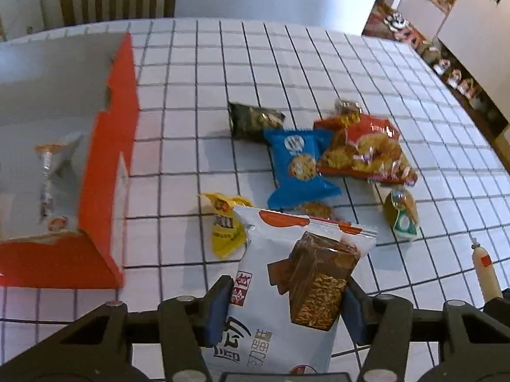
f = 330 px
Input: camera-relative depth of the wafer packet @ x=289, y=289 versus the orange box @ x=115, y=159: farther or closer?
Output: Closer.
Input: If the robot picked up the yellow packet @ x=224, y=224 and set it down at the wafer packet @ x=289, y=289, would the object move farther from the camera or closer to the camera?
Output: Closer.
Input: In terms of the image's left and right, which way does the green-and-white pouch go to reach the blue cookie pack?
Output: Left.
